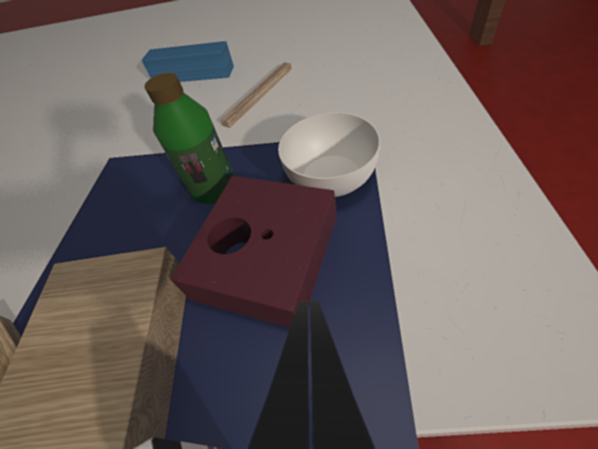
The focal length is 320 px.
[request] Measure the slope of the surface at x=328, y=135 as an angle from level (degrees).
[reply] 67 degrees
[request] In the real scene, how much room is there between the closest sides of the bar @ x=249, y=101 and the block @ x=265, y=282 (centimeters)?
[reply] 14.7 cm
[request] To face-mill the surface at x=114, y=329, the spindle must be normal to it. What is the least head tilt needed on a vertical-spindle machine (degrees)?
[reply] 0 degrees
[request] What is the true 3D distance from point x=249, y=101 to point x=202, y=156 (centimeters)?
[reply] 19.0 cm
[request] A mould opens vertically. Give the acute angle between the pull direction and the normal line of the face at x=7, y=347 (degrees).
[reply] 1 degree
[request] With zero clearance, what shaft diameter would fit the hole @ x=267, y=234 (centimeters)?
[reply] 1.1 cm
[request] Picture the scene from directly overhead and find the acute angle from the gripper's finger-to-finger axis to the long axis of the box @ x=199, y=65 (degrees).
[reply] 6 degrees
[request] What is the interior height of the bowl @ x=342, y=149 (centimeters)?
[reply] 4.4 cm
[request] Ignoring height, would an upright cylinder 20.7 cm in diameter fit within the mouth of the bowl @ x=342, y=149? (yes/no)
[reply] no
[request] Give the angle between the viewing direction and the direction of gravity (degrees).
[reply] 38 degrees
